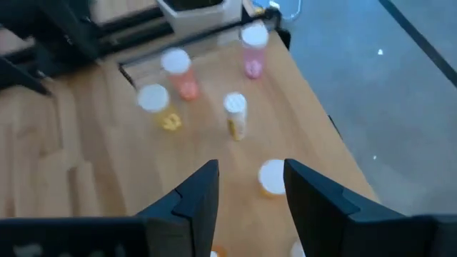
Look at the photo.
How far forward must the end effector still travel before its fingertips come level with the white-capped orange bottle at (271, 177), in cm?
The white-capped orange bottle at (271, 177): 5.8 cm.
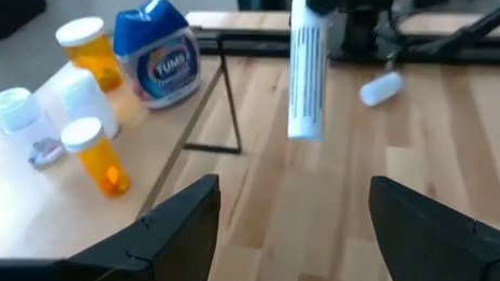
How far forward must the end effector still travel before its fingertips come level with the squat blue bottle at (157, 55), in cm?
The squat blue bottle at (157, 55): 20.7 cm.
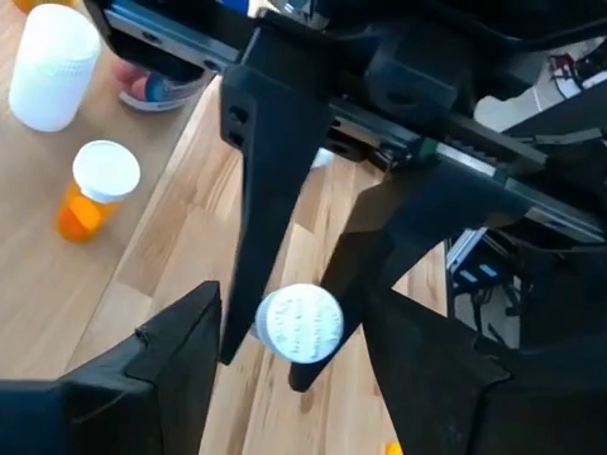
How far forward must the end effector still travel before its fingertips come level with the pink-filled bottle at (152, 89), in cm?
The pink-filled bottle at (152, 89): 16.5 cm.
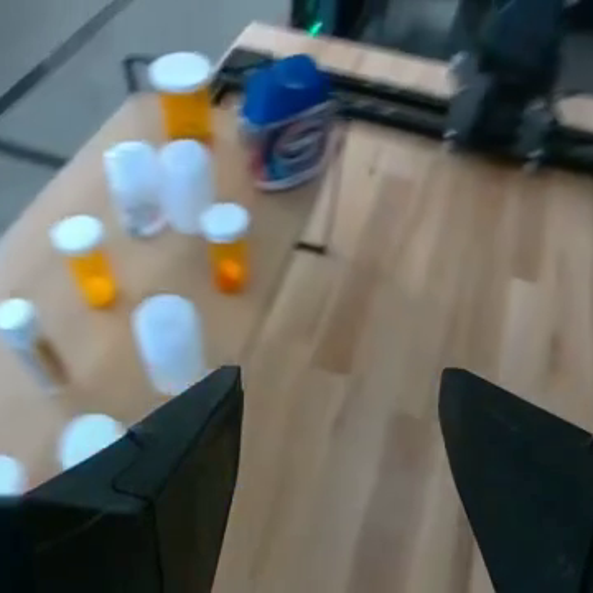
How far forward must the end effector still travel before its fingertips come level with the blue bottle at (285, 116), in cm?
The blue bottle at (285, 116): 28.6 cm.
